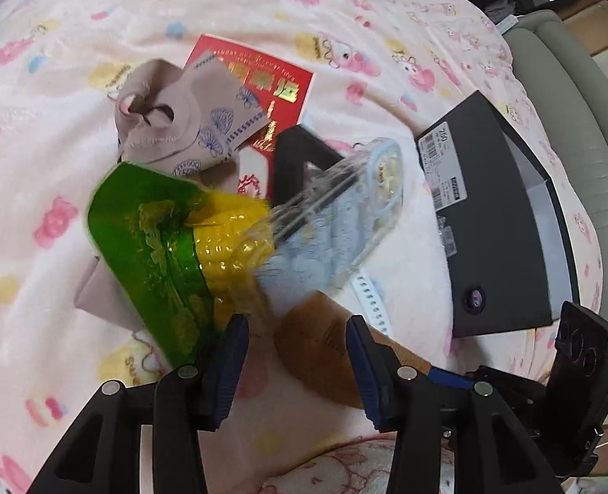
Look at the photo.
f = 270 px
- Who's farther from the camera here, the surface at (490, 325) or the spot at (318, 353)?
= surface at (490, 325)
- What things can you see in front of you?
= A black box, a red packet with gold writing, a clear package with pale blue contents, a green and yellow item, a folded pinkish-beige cloth-like item, a brown item and a patterned sheet.
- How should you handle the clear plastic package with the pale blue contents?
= I should grip it gently by its sides so the clear plastic doesn't get crushed.
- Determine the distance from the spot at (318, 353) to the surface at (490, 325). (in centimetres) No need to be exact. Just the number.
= 17
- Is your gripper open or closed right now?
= My gripper is open, with a gap between its two black fingers.
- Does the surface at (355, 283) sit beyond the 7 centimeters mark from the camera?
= Yes
